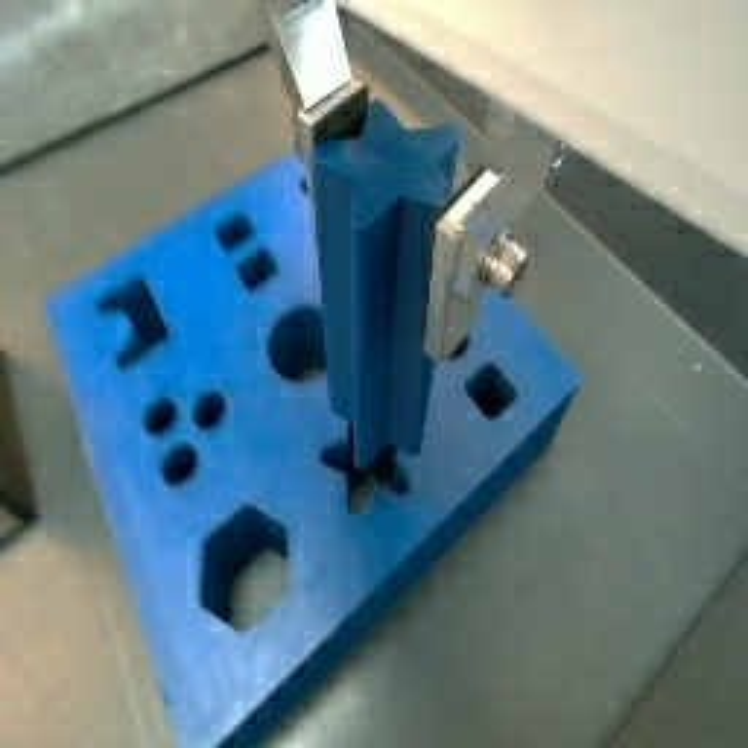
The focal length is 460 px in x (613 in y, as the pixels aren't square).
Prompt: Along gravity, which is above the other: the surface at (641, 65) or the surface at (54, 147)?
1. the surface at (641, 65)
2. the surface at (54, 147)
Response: 1

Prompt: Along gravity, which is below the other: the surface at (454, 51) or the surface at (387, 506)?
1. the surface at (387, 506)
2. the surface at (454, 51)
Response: 1

